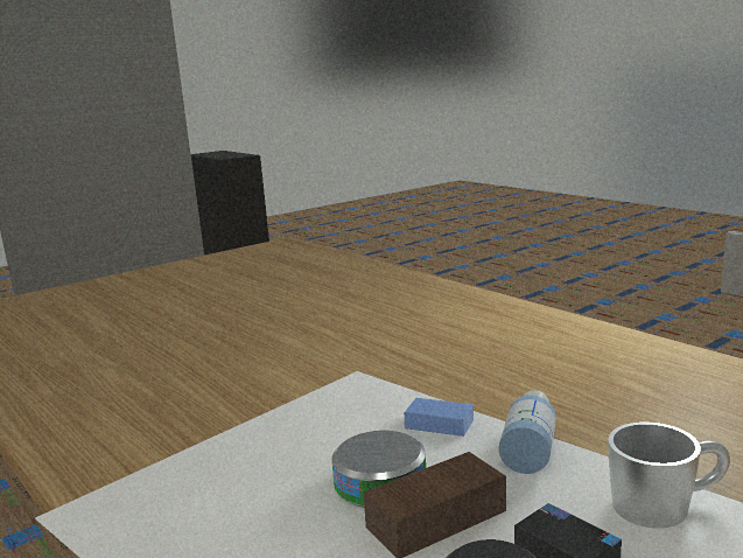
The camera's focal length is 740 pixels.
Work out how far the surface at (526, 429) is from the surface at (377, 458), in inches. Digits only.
5.4
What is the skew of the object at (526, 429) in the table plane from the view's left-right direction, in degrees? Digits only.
72
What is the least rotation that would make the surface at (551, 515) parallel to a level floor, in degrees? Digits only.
0
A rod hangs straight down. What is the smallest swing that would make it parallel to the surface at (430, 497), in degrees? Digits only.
90
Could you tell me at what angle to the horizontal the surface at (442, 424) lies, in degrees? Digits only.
90
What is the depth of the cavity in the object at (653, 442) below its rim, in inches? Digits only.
2.3
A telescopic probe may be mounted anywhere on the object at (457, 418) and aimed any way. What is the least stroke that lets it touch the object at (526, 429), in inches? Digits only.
1.7
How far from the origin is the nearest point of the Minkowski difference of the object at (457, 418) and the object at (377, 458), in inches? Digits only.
2.5
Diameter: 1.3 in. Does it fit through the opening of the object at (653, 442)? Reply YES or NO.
YES
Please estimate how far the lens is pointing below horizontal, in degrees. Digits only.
16
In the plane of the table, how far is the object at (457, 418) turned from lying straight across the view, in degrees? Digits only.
23
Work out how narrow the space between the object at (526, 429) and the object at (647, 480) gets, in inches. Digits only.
2.3
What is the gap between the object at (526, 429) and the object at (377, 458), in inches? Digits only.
2.7
